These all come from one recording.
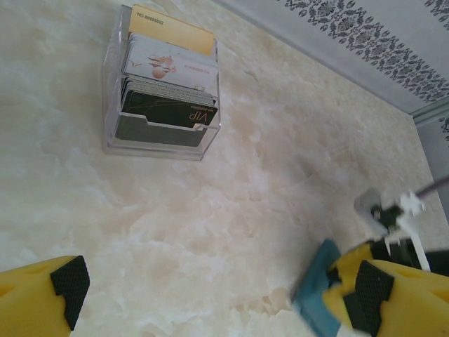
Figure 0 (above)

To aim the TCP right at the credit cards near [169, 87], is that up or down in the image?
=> up
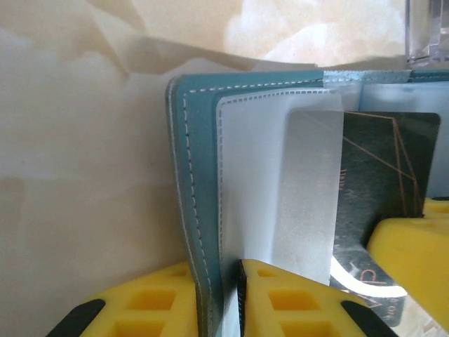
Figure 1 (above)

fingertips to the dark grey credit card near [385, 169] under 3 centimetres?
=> no
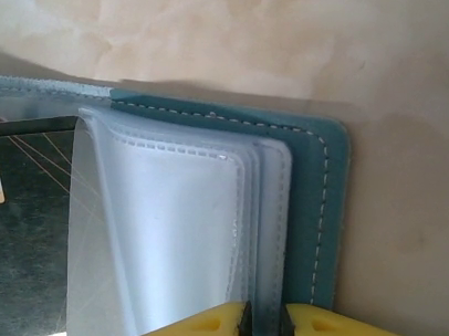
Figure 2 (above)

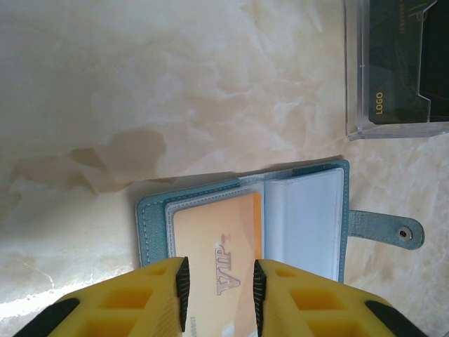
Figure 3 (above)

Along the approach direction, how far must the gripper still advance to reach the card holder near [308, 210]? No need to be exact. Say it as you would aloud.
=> eight centimetres
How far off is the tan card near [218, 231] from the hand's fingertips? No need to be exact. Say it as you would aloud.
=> five centimetres
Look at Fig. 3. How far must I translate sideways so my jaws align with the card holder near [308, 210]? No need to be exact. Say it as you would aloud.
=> right by six centimetres
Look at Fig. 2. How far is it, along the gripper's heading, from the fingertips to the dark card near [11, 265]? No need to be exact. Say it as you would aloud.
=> two centimetres
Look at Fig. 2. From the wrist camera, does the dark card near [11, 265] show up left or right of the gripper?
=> left
